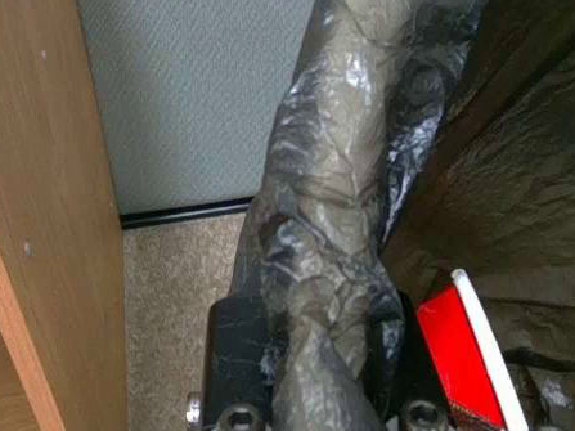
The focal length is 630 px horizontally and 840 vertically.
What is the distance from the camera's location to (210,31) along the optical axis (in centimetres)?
61.7

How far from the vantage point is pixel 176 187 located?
718 millimetres

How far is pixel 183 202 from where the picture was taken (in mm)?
715

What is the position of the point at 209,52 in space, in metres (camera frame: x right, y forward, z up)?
(-0.080, 0.629, 0.123)

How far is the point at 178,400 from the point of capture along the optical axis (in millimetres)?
591

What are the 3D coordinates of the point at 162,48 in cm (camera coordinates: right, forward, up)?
(-12.4, 61.5, 12.4)

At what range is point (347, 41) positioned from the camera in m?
0.13

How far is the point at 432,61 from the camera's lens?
0.15 m

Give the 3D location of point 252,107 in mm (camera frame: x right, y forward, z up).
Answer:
(-38, 676, 87)

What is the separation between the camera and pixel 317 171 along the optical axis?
12.6cm

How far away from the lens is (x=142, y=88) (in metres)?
0.64

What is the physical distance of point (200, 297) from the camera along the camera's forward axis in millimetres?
658
